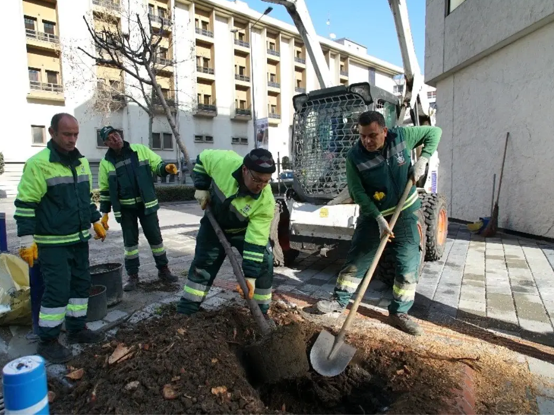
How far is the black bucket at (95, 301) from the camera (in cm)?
344.5
